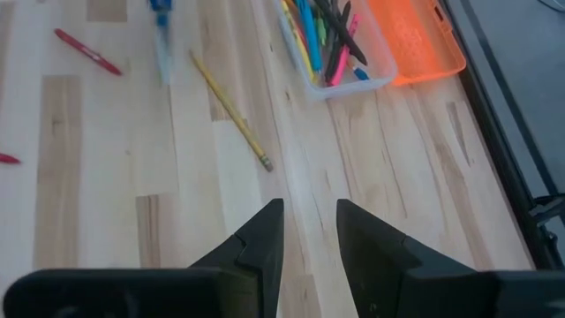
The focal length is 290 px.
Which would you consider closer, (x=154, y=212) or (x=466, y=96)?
(x=154, y=212)

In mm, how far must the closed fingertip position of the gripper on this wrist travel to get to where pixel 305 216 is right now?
231

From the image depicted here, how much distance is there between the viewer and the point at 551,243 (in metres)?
0.383

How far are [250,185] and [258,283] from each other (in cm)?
27.6

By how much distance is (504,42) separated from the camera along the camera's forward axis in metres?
1.927

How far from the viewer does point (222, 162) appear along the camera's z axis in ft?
1.091

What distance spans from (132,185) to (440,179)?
0.389 meters

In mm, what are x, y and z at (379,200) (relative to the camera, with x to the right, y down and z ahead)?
(122, 49, 364)

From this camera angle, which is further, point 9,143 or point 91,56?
point 91,56

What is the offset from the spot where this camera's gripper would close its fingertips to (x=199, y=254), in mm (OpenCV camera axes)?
(-97, 78, 188)

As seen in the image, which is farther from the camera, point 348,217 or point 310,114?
point 310,114

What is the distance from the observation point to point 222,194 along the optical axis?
321mm

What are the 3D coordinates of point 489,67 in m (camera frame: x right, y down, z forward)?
(1.321, -0.603, 1.821)

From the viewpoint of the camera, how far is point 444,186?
0.393 metres

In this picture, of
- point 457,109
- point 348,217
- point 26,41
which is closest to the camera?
point 348,217

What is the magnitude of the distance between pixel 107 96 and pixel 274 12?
25.4 centimetres

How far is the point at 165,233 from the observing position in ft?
0.970

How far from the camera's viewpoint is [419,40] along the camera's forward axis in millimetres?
465

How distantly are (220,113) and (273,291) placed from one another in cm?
29.9

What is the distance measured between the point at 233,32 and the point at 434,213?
364mm

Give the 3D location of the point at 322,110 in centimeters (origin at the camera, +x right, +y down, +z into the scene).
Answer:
(5.3, -6.8, 38.6)

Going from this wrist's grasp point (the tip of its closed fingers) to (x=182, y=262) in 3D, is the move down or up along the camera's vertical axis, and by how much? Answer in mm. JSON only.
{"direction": "down", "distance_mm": 84}

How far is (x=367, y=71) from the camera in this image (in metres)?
0.414

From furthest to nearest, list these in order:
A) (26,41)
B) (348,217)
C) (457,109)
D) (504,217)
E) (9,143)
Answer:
1. (457,109)
2. (504,217)
3. (26,41)
4. (9,143)
5. (348,217)

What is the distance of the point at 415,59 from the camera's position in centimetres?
44.9

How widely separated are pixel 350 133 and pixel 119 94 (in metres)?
0.288

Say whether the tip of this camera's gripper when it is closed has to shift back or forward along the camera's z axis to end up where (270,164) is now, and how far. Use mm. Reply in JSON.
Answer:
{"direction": "forward", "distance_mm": 234}
